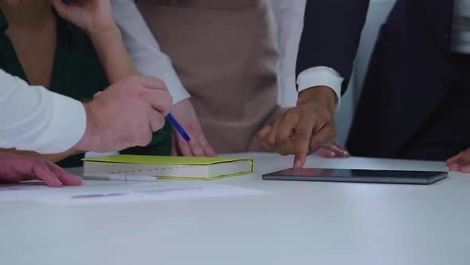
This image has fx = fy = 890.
Give me the depth of the blue pen near (178, 127). Use m. No need to be exact. Just the number.
1.3
How far from the black tablet near (357, 175) is the blue pen near (178, 127) in m? No need to be exact. Just the number.
0.3
Give me the depth of the shirt cuff near (64, 125). Use m. No need to be exact. Just the number.
1.0
Is the black tablet near (357, 175) at a shallower depth than the white shirt sleeve near (321, 80)?
yep
Guess how far the notebook near (169, 166) is from the lens. Use m. No need to be exact. Just the number.
1.1
Determine the distance from the shirt cuff near (64, 125) to the white shirt sleeve near (321, 80). Use m. No need to be exact. Just the number.
0.5
